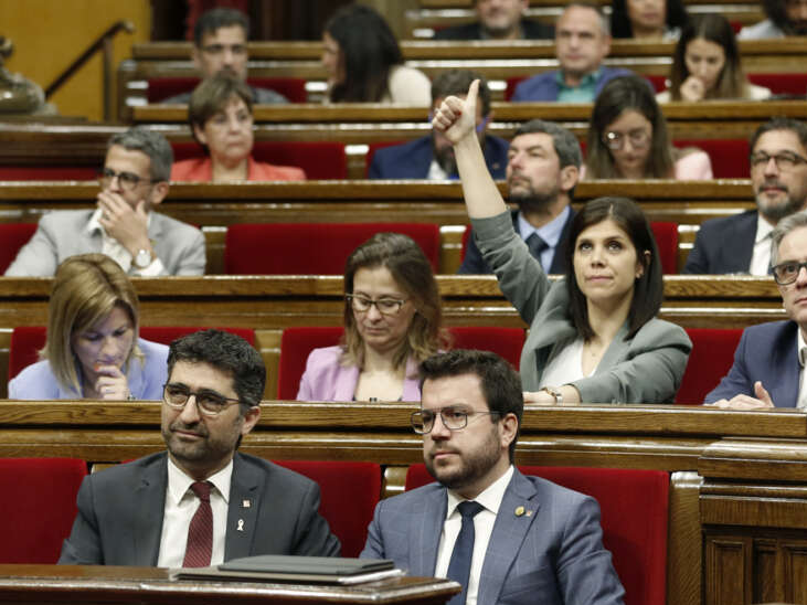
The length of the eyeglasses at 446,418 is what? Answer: 0.16 m
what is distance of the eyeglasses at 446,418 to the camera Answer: 4.44 m
